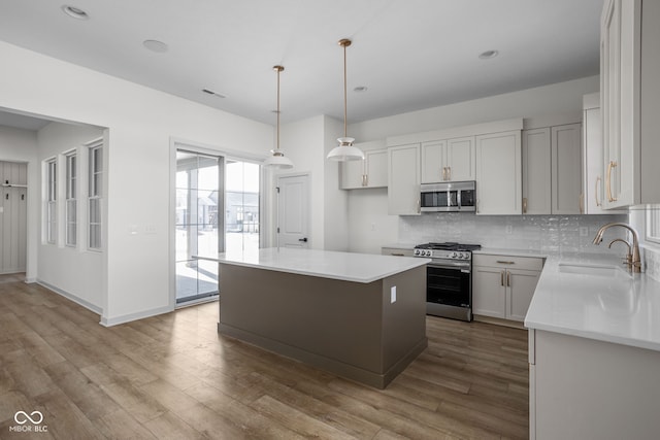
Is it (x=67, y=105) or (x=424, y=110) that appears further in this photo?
(x=424, y=110)

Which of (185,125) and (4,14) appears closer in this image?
(4,14)

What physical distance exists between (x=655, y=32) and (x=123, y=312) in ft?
16.2

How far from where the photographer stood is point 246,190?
5.62 m

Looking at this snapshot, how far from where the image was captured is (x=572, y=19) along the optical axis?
9.00 ft

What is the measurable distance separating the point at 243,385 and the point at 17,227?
25.9 feet

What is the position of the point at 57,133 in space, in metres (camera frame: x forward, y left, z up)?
(5.58, 4.60, 1.46)

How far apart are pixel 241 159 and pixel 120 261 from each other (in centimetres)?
238

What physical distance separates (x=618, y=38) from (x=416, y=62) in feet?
7.62

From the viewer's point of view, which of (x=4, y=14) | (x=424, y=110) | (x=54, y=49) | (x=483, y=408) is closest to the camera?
(x=483, y=408)

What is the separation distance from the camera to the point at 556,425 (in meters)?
1.31

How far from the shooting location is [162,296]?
439 centimetres

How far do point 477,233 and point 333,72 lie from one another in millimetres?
2846

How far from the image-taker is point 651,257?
2197mm

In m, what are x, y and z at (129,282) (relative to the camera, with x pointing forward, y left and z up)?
(4.06, 2.46, -0.77)

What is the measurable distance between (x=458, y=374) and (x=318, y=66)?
331 cm

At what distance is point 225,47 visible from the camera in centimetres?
323

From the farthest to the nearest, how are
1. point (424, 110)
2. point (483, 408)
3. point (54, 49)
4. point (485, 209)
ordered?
point (424, 110) → point (485, 209) → point (54, 49) → point (483, 408)

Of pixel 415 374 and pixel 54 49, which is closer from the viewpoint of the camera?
pixel 415 374

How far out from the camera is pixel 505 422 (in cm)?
207

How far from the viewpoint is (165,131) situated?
4.41 m

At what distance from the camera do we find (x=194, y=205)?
4906 mm

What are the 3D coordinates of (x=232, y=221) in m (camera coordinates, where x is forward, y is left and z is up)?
(5.36, 1.58, -0.02)
